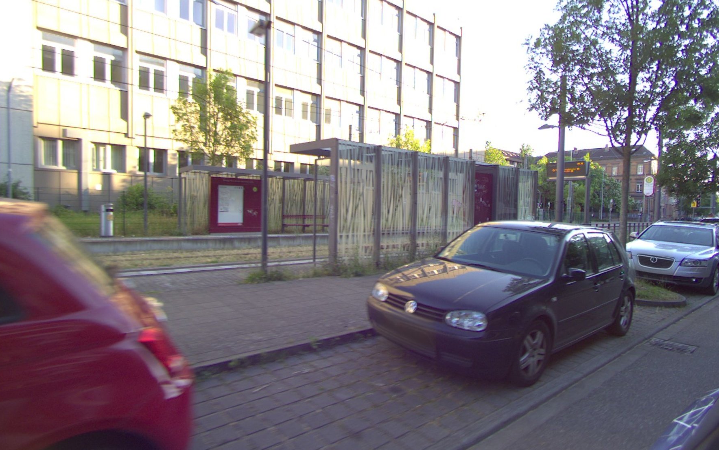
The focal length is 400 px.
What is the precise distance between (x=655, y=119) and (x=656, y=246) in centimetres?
263

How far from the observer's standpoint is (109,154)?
2285 centimetres

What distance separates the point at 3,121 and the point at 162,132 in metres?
7.58

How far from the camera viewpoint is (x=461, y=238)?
16.6ft

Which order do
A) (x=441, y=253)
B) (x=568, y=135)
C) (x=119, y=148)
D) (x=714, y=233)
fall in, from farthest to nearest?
(x=119, y=148)
(x=568, y=135)
(x=714, y=233)
(x=441, y=253)

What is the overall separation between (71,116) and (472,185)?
2141 centimetres

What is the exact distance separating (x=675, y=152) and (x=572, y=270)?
54.7 feet

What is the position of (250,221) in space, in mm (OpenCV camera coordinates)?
(-4937, -156, 18308)

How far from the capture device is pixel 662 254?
851 centimetres

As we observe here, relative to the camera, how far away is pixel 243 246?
15767 mm

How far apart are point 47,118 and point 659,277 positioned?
26.2 metres

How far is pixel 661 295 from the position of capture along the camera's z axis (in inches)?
285

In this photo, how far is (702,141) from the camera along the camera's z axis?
706 inches

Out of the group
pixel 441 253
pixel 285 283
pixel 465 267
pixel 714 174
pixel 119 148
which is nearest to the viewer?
pixel 465 267

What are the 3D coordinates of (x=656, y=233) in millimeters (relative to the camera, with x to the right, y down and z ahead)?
(7824, 214, 10601)

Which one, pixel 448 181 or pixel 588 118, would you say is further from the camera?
pixel 448 181

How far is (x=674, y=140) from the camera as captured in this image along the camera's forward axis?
16.7 meters

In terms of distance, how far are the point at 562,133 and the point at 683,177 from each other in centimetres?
567

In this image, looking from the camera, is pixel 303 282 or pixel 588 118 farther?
pixel 588 118

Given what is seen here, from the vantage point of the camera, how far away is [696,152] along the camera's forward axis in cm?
1555

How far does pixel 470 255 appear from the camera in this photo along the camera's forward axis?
4.56 m

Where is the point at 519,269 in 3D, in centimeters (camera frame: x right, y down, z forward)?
(165, 44, 415)
